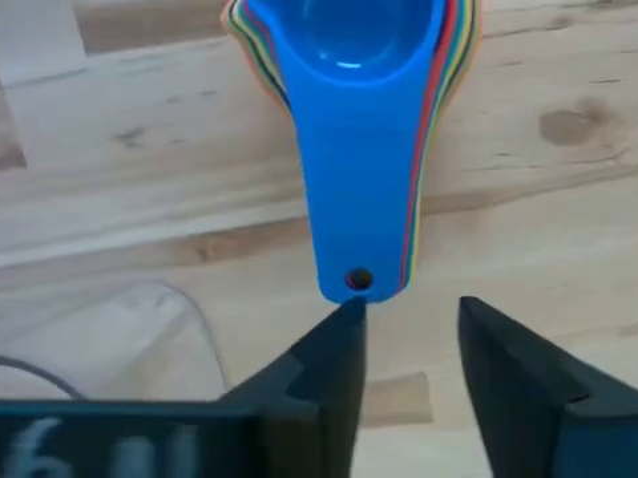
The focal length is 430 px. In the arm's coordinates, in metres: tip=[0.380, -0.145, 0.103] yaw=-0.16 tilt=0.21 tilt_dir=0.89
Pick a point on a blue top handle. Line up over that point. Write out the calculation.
Blue top handle: at (356, 60)
Where the gripper would land: (393, 272)
Gap right in the picture ≈ -0.013 m
Gap up in the picture ≈ 0.072 m
Picture right, in the arm's axes = (cos(yaw), sin(yaw)) = (cos(-0.16), sin(-0.16)) = (0.987, -0.159)
Picture up, in the arm's axes = (-sin(yaw), cos(yaw)) = (0.159, 0.987)
Move = gap right · picture right + gap up · picture up = -0.013 · (0.987, -0.159) + 0.072 · (0.159, 0.987) = (-0.001, 0.073) m
Target = tip + move = (0.380, -0.145) + (-0.001, 0.073) = (0.379, -0.072) m
Length of the move = √((-0.001)² + 0.073²) = 0.073 m
Already lined up (within 0.02 m)? 0.073 ≥ 0.02, so no
